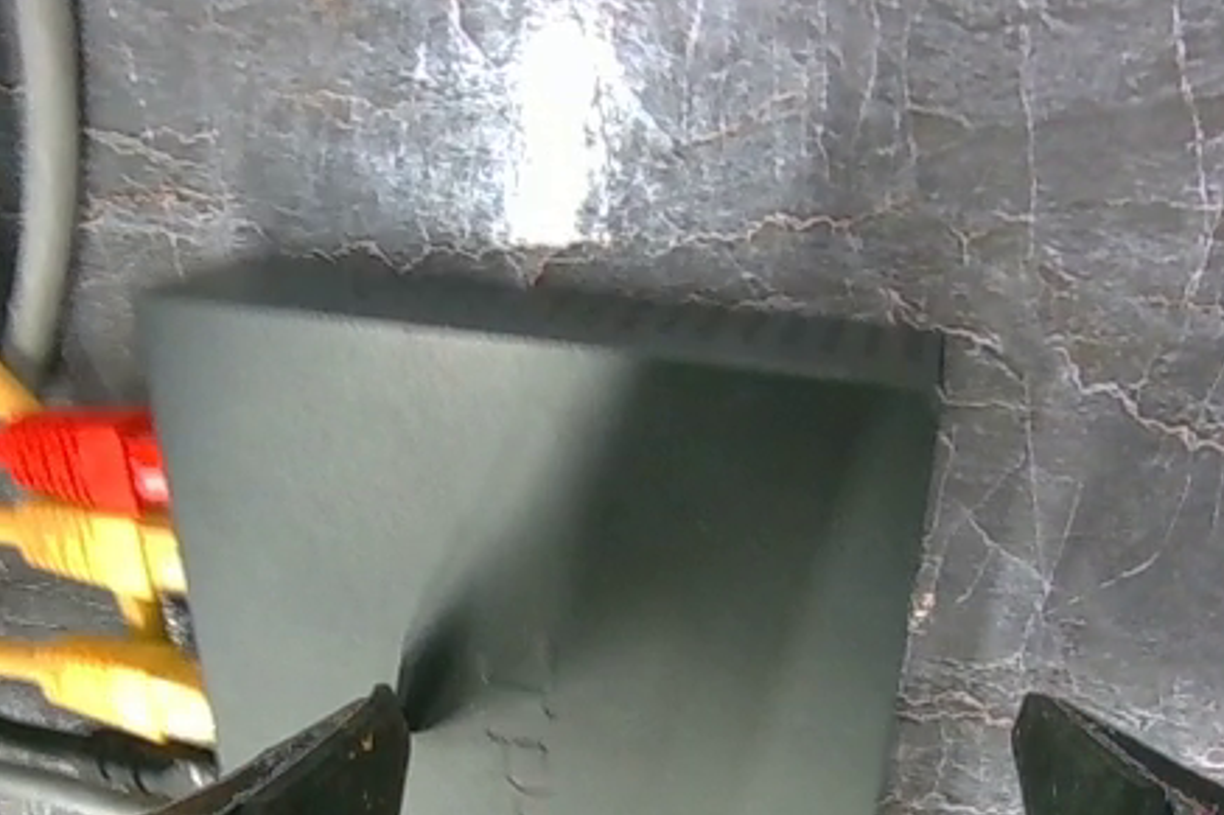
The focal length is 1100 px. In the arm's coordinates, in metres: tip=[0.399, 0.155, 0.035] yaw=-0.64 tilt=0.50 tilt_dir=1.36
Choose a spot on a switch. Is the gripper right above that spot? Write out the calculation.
Switch: at (561, 740)
Spot straight below the gripper: (709, 724)
Offset right in the picture ≈ -0.019 m
Offset up in the picture ≈ -0.002 m
Picture right, in the arm's axes = (cos(yaw), sin(yaw)) = (cos(-0.64), sin(-0.64)) = (0.802, -0.597)
Picture up, in the arm's axes = (-sin(yaw), cos(yaw)) = (0.597, 0.802)
Move = offset right · picture right + offset up · picture up = -0.019 · (0.802, -0.597) + (-0.002) · (0.597, 0.802) = (-0.016, 0.010) m
Goal = tip + move = (0.399, 0.155) + (-0.016, 0.010) = (0.383, 0.165) m
Length of the move = √((-0.016)² + 0.010²) = 0.019 m
Lined up (within 0.02 m)? 0.019 < 0.02, so yes
